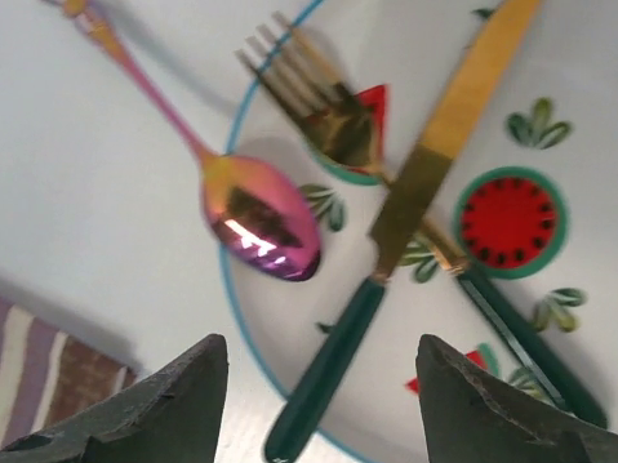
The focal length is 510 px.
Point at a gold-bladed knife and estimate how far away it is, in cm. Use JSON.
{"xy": [453, 121], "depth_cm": 17.3}
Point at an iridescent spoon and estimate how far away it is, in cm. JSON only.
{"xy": [254, 209], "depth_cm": 18.5}
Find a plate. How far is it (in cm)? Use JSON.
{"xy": [587, 190], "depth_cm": 18.2}
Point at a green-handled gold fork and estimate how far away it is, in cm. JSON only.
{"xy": [301, 80], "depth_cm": 18.6}
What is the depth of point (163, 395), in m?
0.096
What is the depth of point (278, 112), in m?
0.196
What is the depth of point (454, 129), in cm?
17.4
